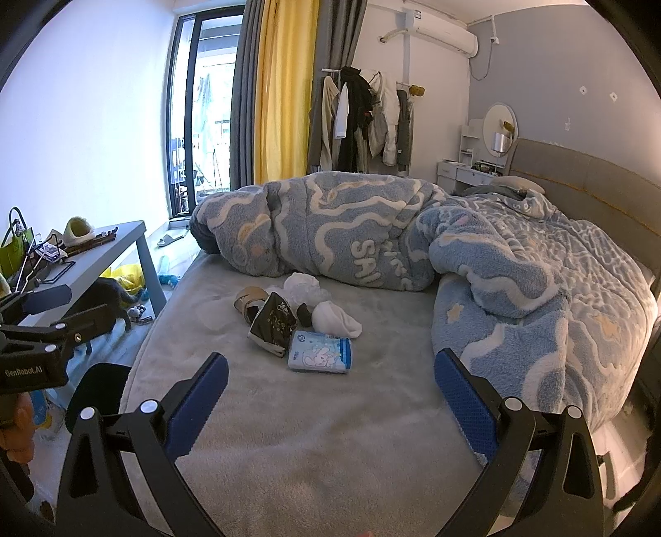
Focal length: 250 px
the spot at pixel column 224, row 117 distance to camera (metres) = 1.9
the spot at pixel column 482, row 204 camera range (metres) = 1.1
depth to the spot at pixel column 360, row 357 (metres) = 0.3
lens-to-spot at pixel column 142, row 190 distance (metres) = 1.5
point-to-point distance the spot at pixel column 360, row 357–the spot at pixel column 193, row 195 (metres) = 2.5
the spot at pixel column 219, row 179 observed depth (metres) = 2.2
